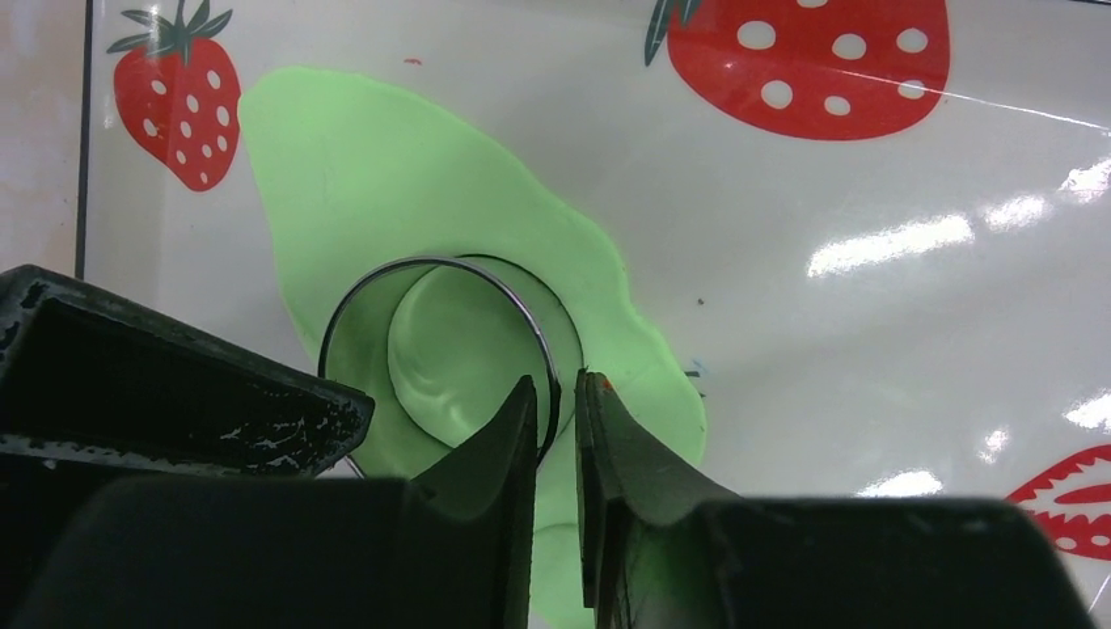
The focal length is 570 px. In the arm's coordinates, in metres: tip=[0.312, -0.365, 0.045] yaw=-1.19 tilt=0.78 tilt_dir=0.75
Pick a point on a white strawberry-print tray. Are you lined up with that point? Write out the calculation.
White strawberry-print tray: at (831, 157)
Going straight down, the gripper lands at: (589, 368)
Offset right in the image ~ 0.061 m
Offset up in the image ~ 0.059 m
Image right, in the arm's axes = (cos(yaw), sin(yaw)) = (cos(-1.19), sin(-1.19)) = (0.372, -0.928)
Image up, in the arm's axes = (-sin(yaw), cos(yaw)) = (0.928, 0.372)
Move = offset right * image right + offset up * image up = 0.061 * (0.372, -0.928) + 0.059 * (0.928, 0.372) = (0.077, -0.035) m
Goal = tip + move = (0.312, -0.365) + (0.077, -0.035) = (0.389, -0.400) m
Distance to move = sqrt(0.077**2 + (-0.035)**2) = 0.085 m
Lined up (within 0.02 m)? 0.085 >= 0.02, so no
